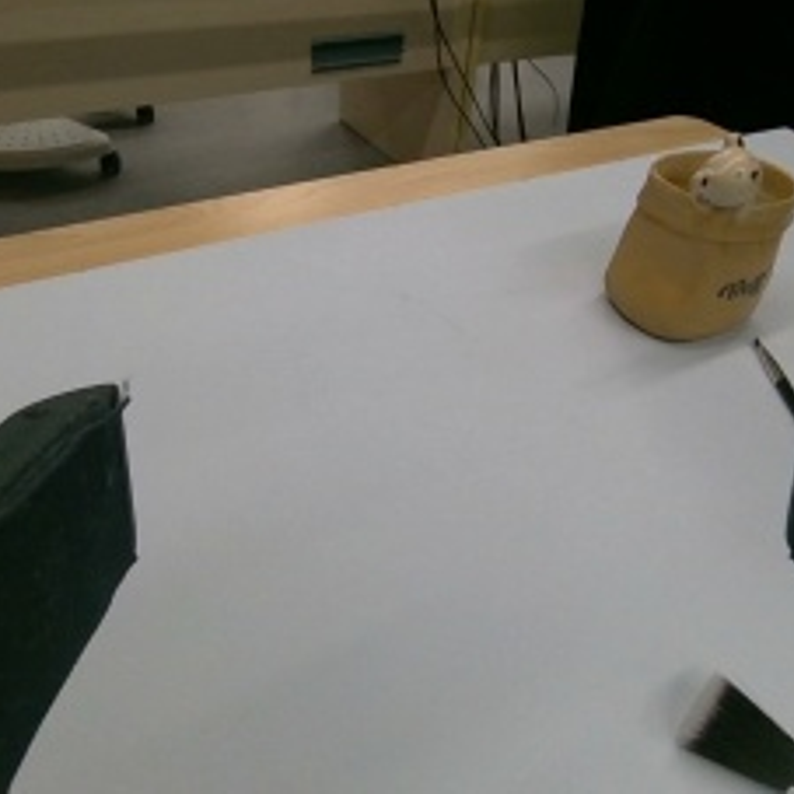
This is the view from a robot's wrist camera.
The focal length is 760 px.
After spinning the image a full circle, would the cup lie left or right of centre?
right
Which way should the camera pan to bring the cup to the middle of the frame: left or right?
right
